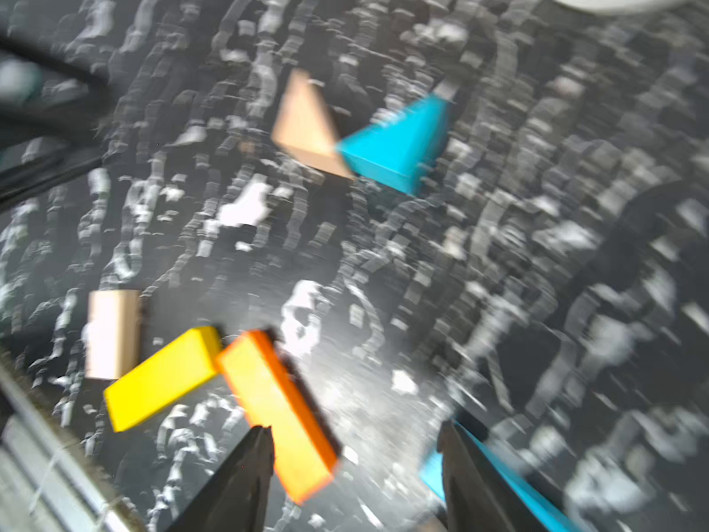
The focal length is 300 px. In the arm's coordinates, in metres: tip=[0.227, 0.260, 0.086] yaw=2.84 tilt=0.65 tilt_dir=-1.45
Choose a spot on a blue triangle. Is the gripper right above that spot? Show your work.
Blue triangle: pixel (388, 152)
Where the gripper would land: (398, 383)
Error right in the image ≈ 0.001 m
Error up in the image ≈ 0.110 m
Image right, in the arm's axes = (cos(yaw), sin(yaw)) = (cos(2.84), sin(2.84)) = (-0.955, 0.297)
Image up, in the arm's axes = (-sin(yaw), cos(yaw)) = (-0.297, -0.955)
Move = error right * image right + error up * image up = 0.001 * (-0.955, 0.297) + 0.110 * (-0.297, -0.955) = (-0.034, -0.105) m
Target = tip + move = (0.227, 0.260) + (-0.034, -0.105) = (0.193, 0.155) m
Distance to move = sqrt((-0.034)^2 + (-0.105)^2) = 0.110 m
Lined up (within 0.02 m)? 0.110 >= 0.02, so no
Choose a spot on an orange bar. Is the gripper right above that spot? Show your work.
Orange bar: pixel (273, 402)
Where the gripper would land: (398, 383)
Error right in the image ≈ -0.070 m
Error up in the image ≈ -0.012 m
Image right, in the arm's axes = (cos(yaw), sin(yaw)) = (cos(2.84), sin(2.84)) = (-0.955, 0.297)
Image up, in the arm's axes = (-sin(yaw), cos(yaw)) = (-0.297, -0.955)
Move = error right * image right + error up * image up = -0.070 * (-0.955, 0.297) + (-0.012) * (-0.297, -0.955) = (0.070, -0.009) m
Target = tip + move = (0.227, 0.260) + (0.070, -0.009) = (0.297, 0.251) m
Distance to move = sqrt(0.070^2 + (-0.009)^2) = 0.071 m
Lined up (within 0.02 m)? 0.071 >= 0.02, so no
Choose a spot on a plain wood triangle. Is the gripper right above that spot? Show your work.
Plain wood triangle: pixel (302, 132)
Where the gripper would land: (398, 383)
Error right in the image ≈ -0.046 m
Error up in the image ≈ 0.127 m
Image right, in the arm's axes = (cos(yaw), sin(yaw)) = (cos(2.84), sin(2.84)) = (-0.955, 0.297)
Image up, in the arm's axes = (-sin(yaw), cos(yaw)) = (-0.297, -0.955)
Move = error right * image right + error up * image up = -0.046 * (-0.955, 0.297) + 0.127 * (-0.297, -0.955) = (0.006, -0.135) m
Target = tip + move = (0.227, 0.260) + (0.006, -0.135) = (0.233, 0.125) m
Distance to move = sqrt(0.006^2 + (-0.135)^2) = 0.135 m
Lined up (within 0.02 m)? 0.135 >= 0.02, so no
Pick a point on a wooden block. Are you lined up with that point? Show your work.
Wooden block: pixel (113, 305)
Where the gripper would land: (398, 383)
Error right in the image ≈ -0.206 m
Error up in the image ≈ 0.039 m
Image right, in the arm's axes = (cos(yaw), sin(yaw)) = (cos(2.84), sin(2.84)) = (-0.955, 0.297)
Image up, in the arm's axes = (-sin(yaw), cos(yaw)) = (-0.297, -0.955)
Move = error right * image right + error up * image up = -0.206 * (-0.955, 0.297) + 0.039 * (-0.297, -0.955) = (0.185, -0.098) m
Target = tip + move = (0.227, 0.260) + (0.185, -0.098) = (0.412, 0.162) m
Distance to move = sqrt(0.185^2 + (-0.098)^2) = 0.209 m
Lined up (within 0.02 m)? 0.209 >= 0.02, so no
